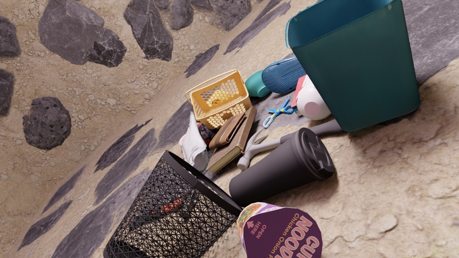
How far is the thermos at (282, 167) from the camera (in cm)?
67.2
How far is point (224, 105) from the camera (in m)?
1.174
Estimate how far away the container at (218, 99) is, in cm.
105.6
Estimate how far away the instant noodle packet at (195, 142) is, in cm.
113.0
